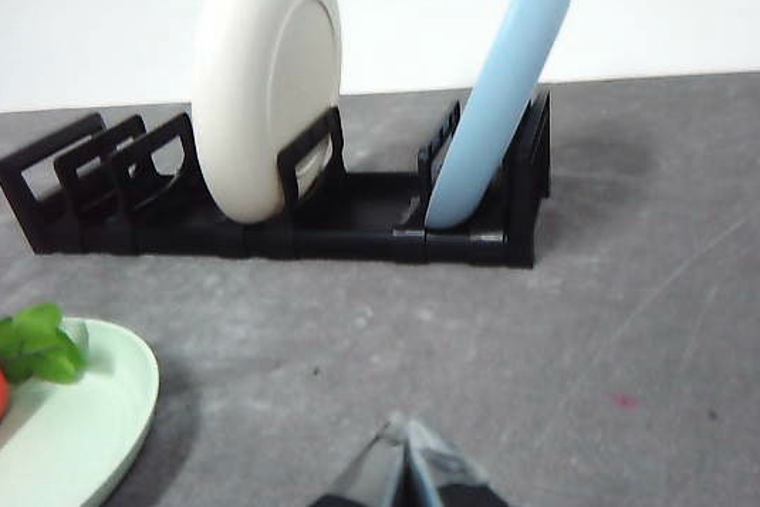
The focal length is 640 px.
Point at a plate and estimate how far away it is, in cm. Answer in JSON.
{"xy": [502, 94], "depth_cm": 32.1}
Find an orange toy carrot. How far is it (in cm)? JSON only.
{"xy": [24, 345], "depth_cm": 35.0}
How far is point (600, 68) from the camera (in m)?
0.70
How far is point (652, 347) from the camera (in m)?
0.33
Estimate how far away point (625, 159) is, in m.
0.52
